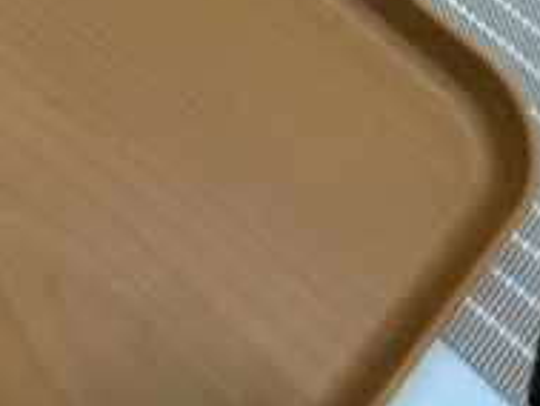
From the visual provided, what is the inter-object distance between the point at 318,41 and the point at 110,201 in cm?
7.6

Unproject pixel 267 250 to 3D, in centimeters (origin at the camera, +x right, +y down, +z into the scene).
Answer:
(-0.1, 1.2, 15.3)

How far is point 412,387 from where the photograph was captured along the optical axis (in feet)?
0.511

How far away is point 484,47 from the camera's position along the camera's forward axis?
20.2 centimetres

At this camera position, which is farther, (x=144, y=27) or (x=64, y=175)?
(x=144, y=27)

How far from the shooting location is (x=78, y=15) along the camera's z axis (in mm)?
161

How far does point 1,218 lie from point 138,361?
0.150 feet

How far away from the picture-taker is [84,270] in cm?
13.8

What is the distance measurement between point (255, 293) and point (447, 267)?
50 mm

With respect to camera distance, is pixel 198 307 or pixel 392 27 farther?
pixel 392 27

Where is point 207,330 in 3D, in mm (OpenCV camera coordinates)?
(-15, 29, 142)

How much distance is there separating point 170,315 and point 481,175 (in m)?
0.093

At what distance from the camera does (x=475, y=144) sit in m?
0.182

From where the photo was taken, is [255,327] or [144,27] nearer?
[255,327]

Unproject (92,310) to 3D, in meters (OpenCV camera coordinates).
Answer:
(-0.040, 0.024, 0.135)

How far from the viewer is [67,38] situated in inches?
6.21

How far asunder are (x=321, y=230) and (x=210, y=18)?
65 mm

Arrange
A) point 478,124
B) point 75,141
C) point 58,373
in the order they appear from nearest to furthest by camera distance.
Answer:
point 58,373 < point 75,141 < point 478,124

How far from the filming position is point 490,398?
16.1 centimetres

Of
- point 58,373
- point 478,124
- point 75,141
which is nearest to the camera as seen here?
point 58,373

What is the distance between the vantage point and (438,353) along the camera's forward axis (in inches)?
6.34

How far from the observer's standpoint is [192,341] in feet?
0.458
